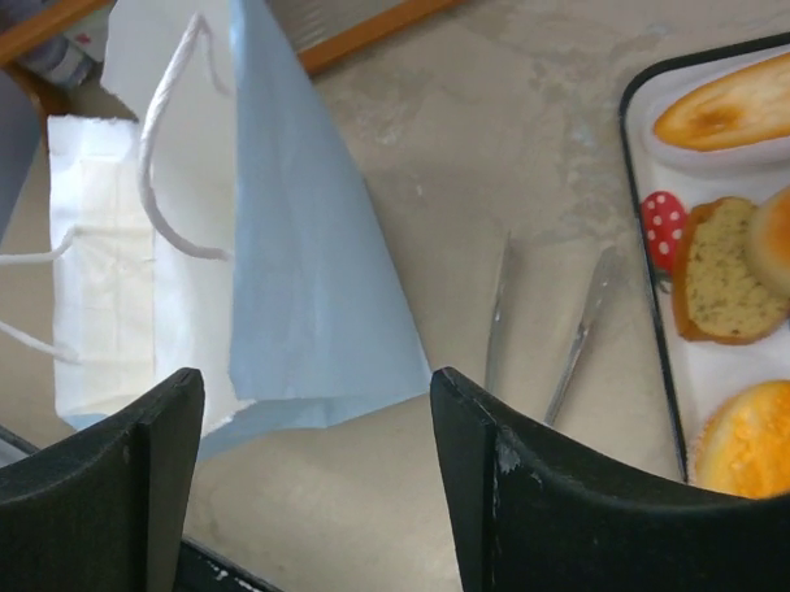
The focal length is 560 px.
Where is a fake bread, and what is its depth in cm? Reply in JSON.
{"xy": [717, 266], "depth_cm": 40.1}
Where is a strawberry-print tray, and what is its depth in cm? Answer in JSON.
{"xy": [728, 369], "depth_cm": 41.3}
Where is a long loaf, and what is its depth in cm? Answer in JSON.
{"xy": [775, 90], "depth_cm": 38.1}
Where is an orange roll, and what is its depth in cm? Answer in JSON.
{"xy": [760, 434], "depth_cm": 36.2}
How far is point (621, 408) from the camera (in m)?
0.43
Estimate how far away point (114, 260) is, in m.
0.31
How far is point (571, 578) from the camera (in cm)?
6.8
